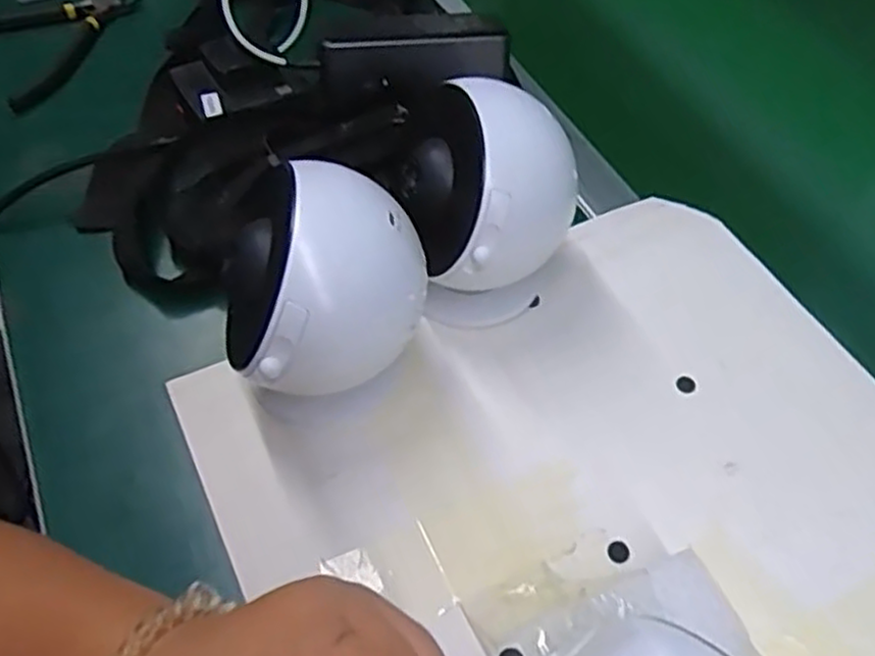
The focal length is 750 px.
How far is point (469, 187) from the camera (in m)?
0.362
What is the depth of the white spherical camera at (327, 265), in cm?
34.2
